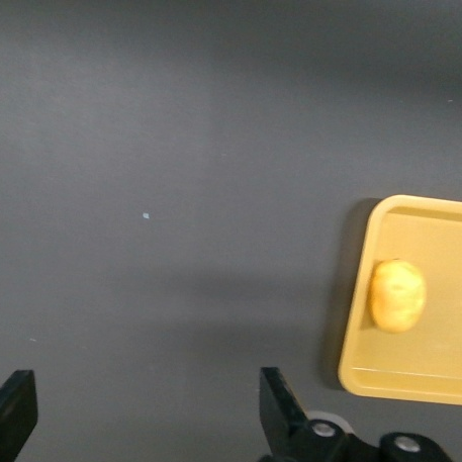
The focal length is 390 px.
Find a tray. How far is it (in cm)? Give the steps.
Position in the image: (439, 361)
Edges: (415, 399), (434, 200)
Size in the image = √((434 - 415)² + (399 - 200)²) = 200 px
True size ≈ 26.4 cm
Depth = focal length · true size / size in the image = 390 · 26.4 / 200 = 51.5 cm
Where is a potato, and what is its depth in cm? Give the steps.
Position in the image: (398, 287)
Edges: (397, 260), (397, 332)
Size in the image = 332 - 260 = 72 px
True size ≈ 8.9 cm
Depth = focal length · true size / size in the image = 390 · 8.9 / 72 = 48.2 cm
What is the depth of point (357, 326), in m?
0.500
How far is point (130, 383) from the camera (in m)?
0.525
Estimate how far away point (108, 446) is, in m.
0.538
